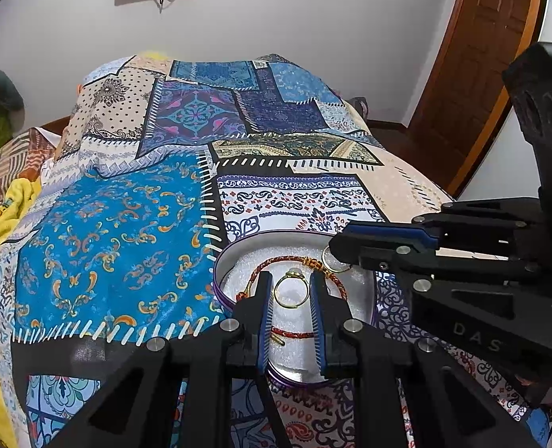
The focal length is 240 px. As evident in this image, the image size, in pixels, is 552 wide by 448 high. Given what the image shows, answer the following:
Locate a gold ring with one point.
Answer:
(290, 306)

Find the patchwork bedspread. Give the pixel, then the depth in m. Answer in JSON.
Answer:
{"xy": [114, 240], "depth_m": 0.169}

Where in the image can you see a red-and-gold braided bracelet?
(288, 258)

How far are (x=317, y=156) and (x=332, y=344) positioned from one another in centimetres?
26.0

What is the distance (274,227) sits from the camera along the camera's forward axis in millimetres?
203

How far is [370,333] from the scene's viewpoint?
0.071 metres

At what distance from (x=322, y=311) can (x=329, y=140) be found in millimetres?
331

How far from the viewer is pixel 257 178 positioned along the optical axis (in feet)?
0.795

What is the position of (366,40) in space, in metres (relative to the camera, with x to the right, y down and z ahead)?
(0.592, -1.253, 1.225)

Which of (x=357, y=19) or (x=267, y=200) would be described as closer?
(x=267, y=200)

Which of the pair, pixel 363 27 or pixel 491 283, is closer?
pixel 491 283

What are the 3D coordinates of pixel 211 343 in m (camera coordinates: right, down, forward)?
(-0.021, 0.038, 0.070)

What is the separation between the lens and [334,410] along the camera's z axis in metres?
0.110

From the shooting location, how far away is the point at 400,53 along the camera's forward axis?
53.01 inches

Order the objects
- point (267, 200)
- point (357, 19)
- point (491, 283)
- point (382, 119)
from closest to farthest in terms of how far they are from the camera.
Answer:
1. point (491, 283)
2. point (267, 200)
3. point (357, 19)
4. point (382, 119)

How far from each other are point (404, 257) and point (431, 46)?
7.466ft

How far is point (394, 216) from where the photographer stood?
0.251 metres

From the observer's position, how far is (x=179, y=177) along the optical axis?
26.4 cm

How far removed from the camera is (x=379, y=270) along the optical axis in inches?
4.37

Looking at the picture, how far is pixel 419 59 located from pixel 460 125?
673 mm
